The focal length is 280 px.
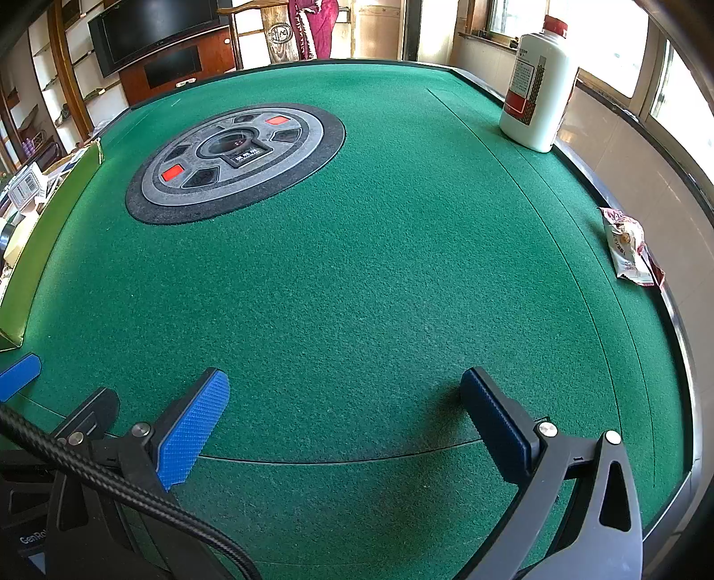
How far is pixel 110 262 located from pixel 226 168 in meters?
0.103

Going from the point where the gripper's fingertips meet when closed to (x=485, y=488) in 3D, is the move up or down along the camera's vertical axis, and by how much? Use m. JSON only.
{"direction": "down", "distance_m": 0.033}

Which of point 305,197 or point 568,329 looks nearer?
point 568,329

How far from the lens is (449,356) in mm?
101

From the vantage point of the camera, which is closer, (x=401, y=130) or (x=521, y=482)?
(x=521, y=482)

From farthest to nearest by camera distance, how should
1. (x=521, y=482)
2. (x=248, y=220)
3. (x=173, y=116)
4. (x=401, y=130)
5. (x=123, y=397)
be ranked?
(x=173, y=116) > (x=401, y=130) > (x=248, y=220) > (x=123, y=397) > (x=521, y=482)

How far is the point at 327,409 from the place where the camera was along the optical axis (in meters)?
0.092

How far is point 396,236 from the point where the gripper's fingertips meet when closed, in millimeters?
69

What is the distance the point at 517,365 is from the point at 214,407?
4.74 inches

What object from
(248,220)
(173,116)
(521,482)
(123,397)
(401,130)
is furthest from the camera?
(173,116)

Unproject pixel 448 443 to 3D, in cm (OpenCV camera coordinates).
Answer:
(3.7, 5.3, 8.1)

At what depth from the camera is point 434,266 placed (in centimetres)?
12.2

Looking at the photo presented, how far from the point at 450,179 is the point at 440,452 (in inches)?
6.04

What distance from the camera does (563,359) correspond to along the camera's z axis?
96mm

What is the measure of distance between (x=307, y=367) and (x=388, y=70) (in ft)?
1.351

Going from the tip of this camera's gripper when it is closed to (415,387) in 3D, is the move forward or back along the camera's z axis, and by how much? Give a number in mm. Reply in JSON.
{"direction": "back", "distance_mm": 34}

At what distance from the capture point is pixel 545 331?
0.340 ft

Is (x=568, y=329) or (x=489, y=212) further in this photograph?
(x=489, y=212)

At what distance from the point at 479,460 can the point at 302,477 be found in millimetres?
63

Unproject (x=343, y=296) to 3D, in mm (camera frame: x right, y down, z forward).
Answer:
(0, 1, 114)

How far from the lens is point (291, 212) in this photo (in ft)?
0.459

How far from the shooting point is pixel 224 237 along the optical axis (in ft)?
0.435

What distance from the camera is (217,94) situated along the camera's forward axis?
0.271 m

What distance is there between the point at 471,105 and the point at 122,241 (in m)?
0.362

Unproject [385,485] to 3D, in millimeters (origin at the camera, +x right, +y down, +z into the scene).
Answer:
(14, 64, 75)

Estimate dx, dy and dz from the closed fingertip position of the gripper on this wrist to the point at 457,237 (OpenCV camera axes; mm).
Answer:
(57, -65, 1)

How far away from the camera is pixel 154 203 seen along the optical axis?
0.154 m
